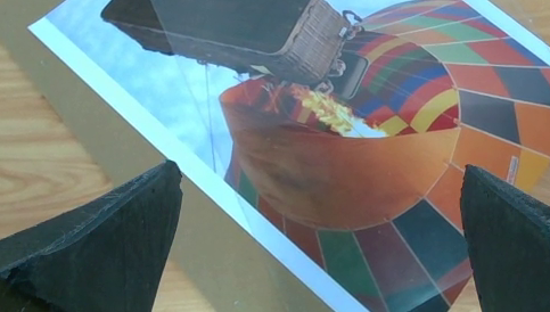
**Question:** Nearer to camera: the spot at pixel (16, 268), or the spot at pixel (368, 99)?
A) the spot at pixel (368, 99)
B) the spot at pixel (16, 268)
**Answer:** B

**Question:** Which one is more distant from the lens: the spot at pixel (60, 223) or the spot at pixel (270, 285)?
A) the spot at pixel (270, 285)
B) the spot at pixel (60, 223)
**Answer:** A

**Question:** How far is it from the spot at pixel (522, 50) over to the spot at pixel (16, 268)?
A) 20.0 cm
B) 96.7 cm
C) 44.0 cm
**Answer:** C

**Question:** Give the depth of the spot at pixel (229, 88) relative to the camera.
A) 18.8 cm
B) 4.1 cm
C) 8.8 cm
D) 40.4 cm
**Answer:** D

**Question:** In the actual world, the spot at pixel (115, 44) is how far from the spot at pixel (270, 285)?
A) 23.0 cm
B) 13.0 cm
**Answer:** A

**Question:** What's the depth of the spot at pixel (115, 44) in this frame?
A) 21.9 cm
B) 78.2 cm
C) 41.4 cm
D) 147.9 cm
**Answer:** C

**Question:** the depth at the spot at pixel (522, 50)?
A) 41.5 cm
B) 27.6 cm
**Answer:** A

